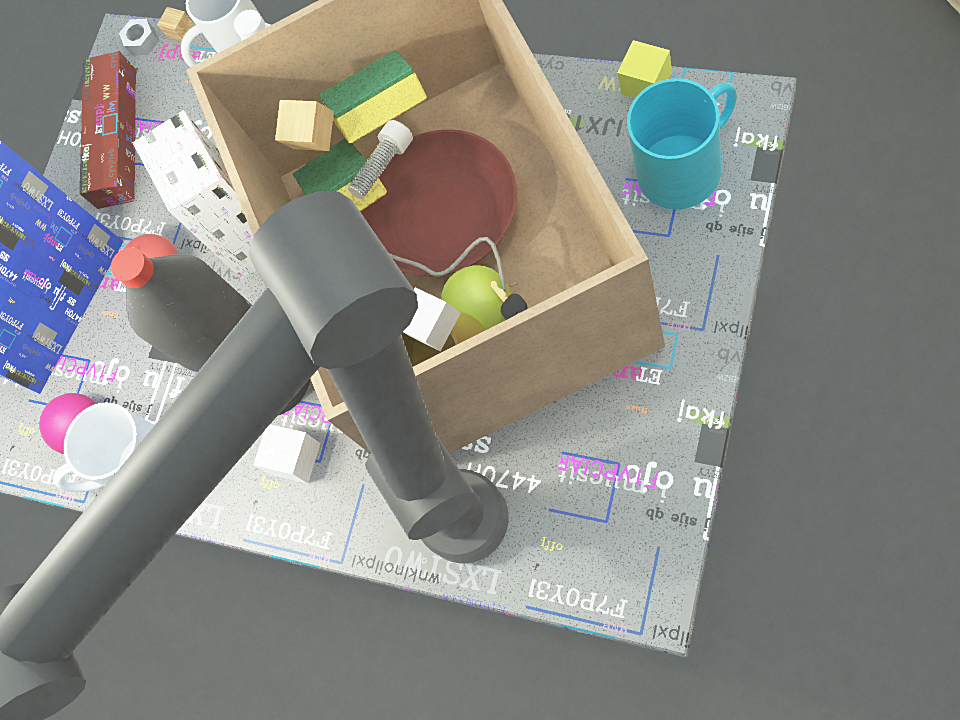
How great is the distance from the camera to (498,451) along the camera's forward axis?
1137 millimetres

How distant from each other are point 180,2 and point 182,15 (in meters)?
1.099

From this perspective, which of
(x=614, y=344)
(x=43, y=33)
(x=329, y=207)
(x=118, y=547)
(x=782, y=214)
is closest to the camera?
(x=329, y=207)

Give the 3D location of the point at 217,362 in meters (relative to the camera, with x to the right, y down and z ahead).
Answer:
(-0.149, 0.001, 0.637)

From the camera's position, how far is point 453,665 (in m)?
1.815

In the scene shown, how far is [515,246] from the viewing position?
47.36 inches

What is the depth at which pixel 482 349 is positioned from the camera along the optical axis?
95.2 centimetres

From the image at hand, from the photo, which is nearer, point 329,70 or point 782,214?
point 329,70

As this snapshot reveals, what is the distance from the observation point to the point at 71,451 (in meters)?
1.133

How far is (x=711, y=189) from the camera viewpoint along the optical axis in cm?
116.7

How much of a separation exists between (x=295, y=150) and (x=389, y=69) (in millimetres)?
181

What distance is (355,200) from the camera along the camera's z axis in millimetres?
1152

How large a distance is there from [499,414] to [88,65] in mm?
690

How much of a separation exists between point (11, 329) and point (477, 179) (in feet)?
1.720

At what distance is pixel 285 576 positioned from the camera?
1925mm

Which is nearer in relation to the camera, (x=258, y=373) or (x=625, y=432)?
(x=258, y=373)

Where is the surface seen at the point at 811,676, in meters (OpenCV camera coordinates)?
(0.499, 0.476, 1.694)
